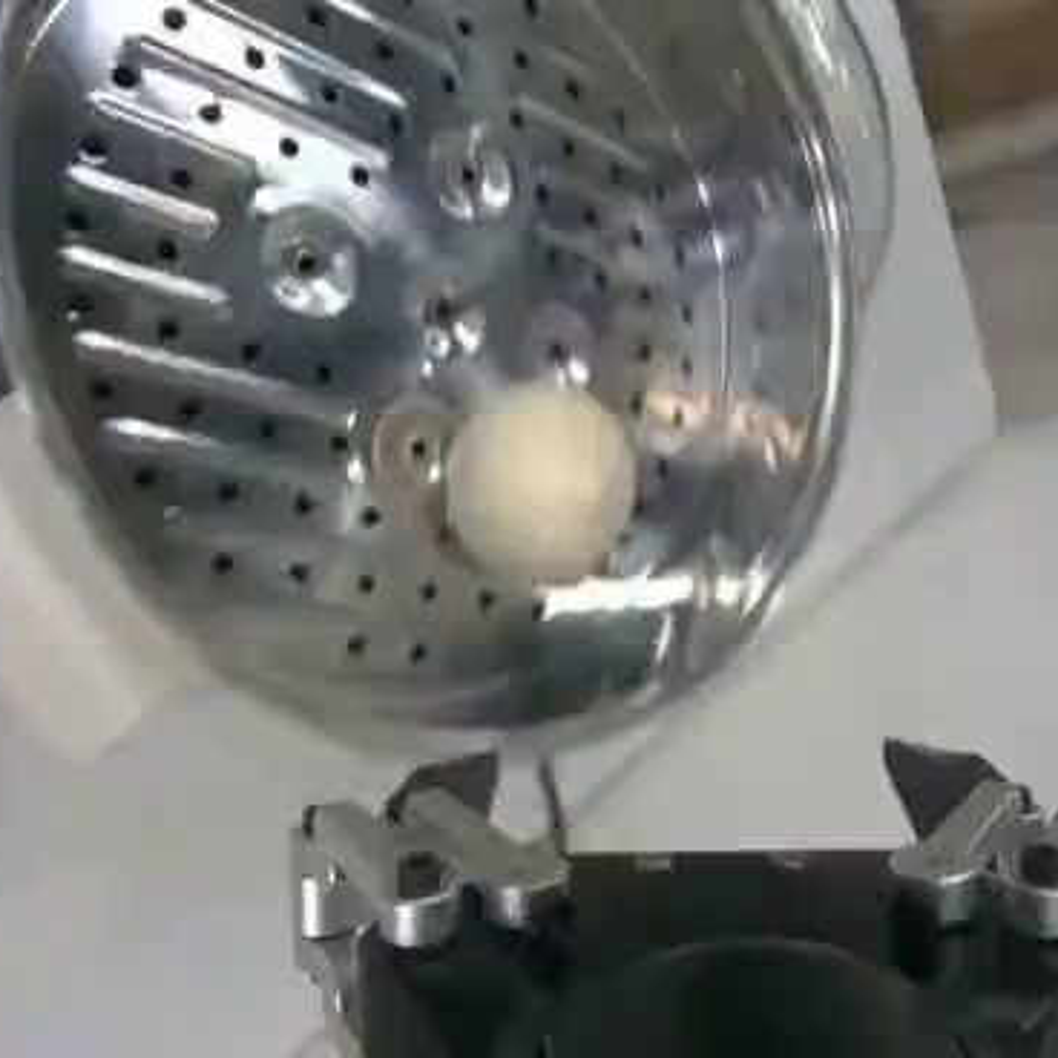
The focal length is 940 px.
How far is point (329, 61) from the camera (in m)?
0.313
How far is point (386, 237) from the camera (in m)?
0.330
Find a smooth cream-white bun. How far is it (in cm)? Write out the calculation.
Location: (541, 458)
Edge pixels: (540, 386), (540, 582)
Size in pixels = 582 - 386 = 196 px
Physical size ≈ 7.2 cm
Depth = focal length · physical size / size in pixels = 940 · 7.2 / 196 = 34.5 cm
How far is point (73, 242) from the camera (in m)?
0.270
